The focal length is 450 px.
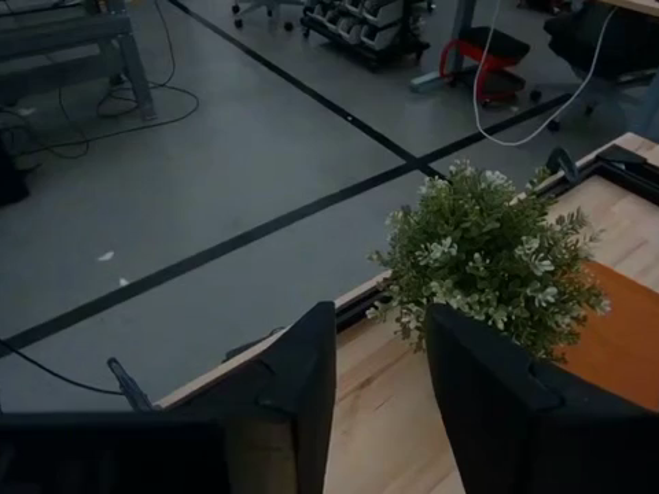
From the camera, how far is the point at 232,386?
6.6 centimetres

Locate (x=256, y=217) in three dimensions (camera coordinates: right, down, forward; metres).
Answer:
(-0.329, -0.132, 2.015)

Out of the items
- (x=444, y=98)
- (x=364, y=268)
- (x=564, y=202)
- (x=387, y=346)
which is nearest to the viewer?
(x=387, y=346)

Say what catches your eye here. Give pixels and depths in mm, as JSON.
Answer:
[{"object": "plant", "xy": [490, 261], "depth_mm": 338}]

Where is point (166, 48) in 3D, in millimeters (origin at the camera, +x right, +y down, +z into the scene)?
(-1247, -1523, 3445)

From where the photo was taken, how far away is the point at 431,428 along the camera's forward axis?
42.4cm

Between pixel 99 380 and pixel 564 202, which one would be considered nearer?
pixel 564 202

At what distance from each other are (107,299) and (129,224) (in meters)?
0.436

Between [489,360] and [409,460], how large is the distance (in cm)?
37.8

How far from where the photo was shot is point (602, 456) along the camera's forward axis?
0.145 feet

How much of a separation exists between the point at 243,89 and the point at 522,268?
9.586 feet

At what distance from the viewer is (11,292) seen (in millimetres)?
1684

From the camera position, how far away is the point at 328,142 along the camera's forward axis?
2.489 meters

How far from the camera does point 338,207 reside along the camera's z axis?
206.3 centimetres

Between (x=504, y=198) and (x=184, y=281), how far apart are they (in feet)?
5.071

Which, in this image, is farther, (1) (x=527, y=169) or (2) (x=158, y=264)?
(1) (x=527, y=169)

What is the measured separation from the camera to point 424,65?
326.9 centimetres

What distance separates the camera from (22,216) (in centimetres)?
201.0
